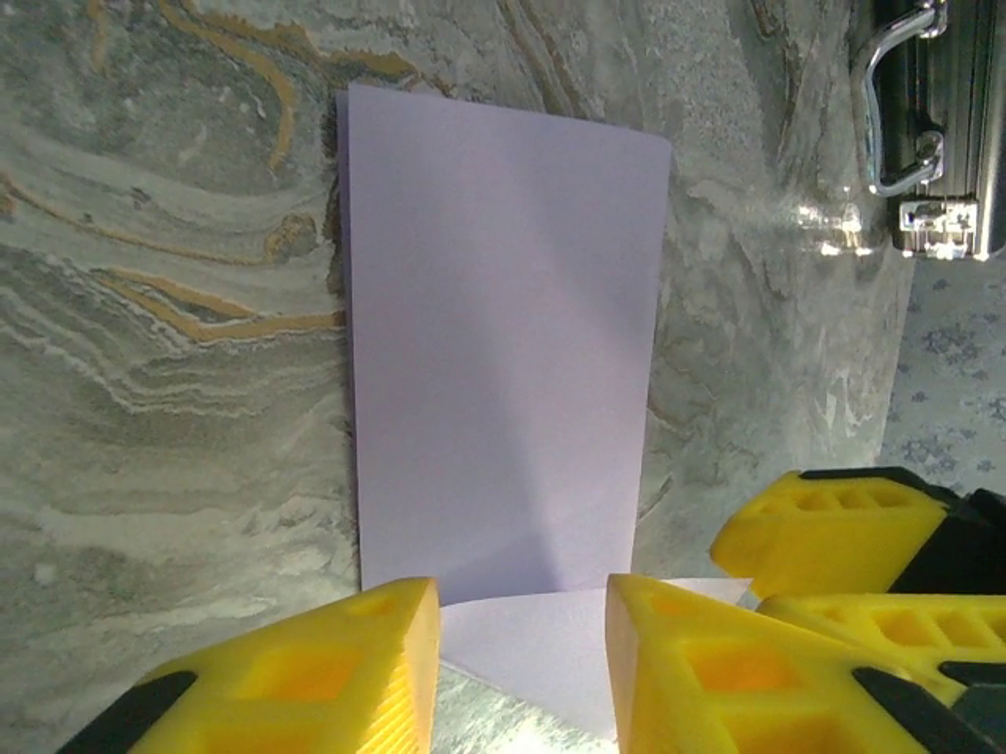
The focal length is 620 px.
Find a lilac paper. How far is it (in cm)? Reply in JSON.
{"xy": [503, 314], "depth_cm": 13.8}
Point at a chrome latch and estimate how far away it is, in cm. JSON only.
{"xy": [939, 226], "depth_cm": 39.5}
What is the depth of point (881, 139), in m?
0.333
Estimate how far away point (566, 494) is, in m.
0.170
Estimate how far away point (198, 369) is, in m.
0.089
